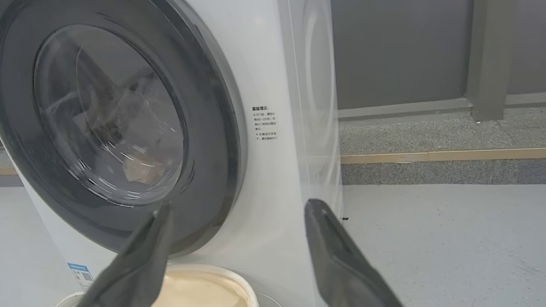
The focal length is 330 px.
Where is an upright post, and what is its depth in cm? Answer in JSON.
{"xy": [493, 24], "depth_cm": 105.6}
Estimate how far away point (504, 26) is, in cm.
105.1
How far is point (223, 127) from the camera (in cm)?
41.3
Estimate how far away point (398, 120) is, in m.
1.230
